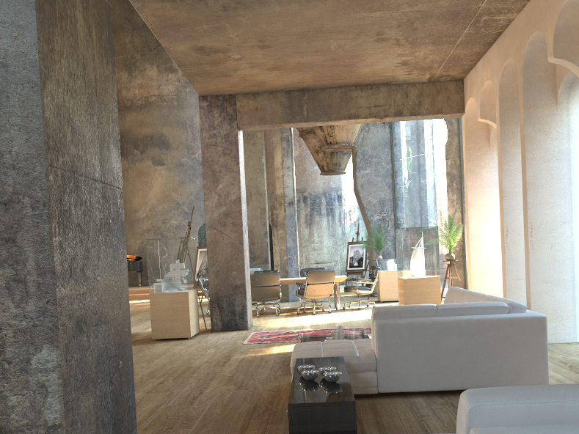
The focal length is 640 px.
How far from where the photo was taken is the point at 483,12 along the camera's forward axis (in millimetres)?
7659

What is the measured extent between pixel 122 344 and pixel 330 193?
67.6 feet

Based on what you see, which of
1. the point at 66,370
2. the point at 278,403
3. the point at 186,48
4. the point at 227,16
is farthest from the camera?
the point at 186,48

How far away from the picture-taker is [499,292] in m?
10.4

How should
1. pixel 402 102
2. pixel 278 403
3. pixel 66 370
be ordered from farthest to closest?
pixel 402 102, pixel 278 403, pixel 66 370

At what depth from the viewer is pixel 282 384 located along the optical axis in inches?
229

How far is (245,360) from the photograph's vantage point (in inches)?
289

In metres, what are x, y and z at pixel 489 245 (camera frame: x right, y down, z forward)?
(3.23, 0.46, 10.43)

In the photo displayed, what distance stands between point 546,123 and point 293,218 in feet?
31.7

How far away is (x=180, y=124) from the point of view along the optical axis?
24.6 meters

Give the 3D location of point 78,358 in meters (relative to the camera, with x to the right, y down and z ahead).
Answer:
(-1.02, 0.68, 3.05)

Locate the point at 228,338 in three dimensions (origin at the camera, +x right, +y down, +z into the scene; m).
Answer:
(-0.91, 1.81, 9.50)

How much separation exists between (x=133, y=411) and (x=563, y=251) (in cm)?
559

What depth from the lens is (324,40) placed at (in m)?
8.33

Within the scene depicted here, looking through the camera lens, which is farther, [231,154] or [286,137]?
[286,137]

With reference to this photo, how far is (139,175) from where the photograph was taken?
24.4m

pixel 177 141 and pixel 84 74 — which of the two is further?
pixel 177 141

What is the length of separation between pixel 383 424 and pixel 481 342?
125 centimetres

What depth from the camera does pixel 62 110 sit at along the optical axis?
3.12 meters

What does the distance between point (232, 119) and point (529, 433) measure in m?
9.25

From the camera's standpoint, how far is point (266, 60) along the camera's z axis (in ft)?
29.6

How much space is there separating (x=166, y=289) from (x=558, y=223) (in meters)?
19.2

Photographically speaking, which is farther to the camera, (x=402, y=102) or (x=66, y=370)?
(x=402, y=102)
